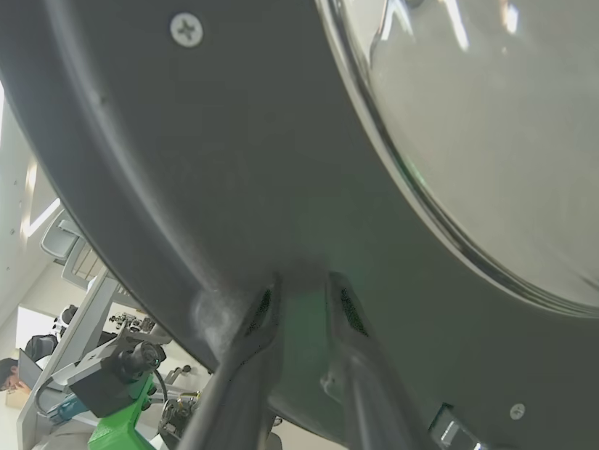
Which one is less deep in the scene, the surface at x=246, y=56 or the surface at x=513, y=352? surface at x=246, y=56
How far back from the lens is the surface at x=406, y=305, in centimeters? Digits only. 12.6
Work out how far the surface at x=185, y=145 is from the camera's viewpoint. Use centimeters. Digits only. 9.6
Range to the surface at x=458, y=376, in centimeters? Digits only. 13.3
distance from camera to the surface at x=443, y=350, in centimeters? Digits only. 13.0
